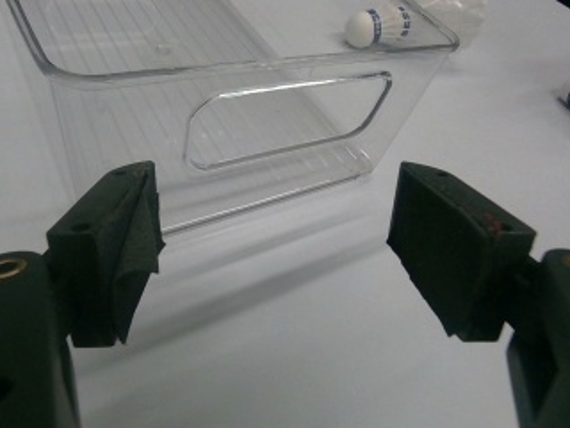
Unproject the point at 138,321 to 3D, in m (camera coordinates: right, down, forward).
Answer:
(-0.053, 0.039, 0.136)

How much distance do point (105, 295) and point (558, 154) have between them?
1.095 ft

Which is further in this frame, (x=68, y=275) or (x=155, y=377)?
(x=155, y=377)

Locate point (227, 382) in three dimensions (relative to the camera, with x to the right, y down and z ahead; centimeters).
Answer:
(-2.0, 5.8, 13.3)

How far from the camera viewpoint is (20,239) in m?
0.140

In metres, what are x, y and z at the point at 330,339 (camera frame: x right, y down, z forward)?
(0.018, 0.050, 0.154)

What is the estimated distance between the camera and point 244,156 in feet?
0.665

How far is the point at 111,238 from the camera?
0.075 meters

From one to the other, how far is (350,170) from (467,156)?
97 millimetres

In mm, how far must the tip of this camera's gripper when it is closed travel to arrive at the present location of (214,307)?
62

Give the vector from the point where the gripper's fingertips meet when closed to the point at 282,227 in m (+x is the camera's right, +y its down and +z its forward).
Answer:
(0.001, 0.011, 0.074)

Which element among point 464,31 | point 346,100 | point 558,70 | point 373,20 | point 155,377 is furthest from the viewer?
point 558,70

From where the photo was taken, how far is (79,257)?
6.9 centimetres

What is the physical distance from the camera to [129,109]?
102mm

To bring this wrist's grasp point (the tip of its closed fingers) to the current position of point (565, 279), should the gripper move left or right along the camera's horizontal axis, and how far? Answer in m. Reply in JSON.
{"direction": "right", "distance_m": 0.052}

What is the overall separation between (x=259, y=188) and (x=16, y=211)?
0.344 ft

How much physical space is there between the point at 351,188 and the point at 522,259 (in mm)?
136

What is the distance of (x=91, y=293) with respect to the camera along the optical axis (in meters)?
0.072

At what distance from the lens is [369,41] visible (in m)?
0.302

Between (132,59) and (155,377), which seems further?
(132,59)

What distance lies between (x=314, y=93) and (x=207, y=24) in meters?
0.098

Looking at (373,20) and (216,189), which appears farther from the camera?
(373,20)

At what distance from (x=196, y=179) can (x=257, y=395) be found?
0.099m

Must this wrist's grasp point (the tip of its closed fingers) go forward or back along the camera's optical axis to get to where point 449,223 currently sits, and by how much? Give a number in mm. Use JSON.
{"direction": "back", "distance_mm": 20}

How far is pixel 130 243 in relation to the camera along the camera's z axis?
8.4 centimetres

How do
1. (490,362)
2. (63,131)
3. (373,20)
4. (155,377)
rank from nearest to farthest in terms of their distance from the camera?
(63,131), (155,377), (490,362), (373,20)

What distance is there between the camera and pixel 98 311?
0.074 metres
